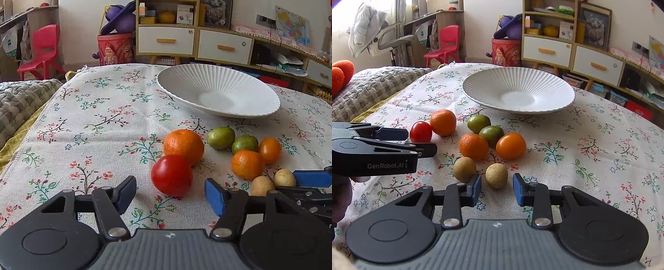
Q1. What distance separates the floral tablecloth at <99, 119> from the camera (mm)? No need to be exact.
A1. 242

Q2. Which one is less deep in the scene, the spot at pixel <112, 211> or the red tomato at <171, 175>?
A2. spot at pixel <112, 211>

Q3. Checking: how far is the red chair at <43, 50> from my camera right now (mm)? No need to be exact.
A3. 1013

Q4. I wonder if the spot at pixel <206, 111> is further away from the camera than the spot at pixel <160, 209>. Return a boolean.
A4. True

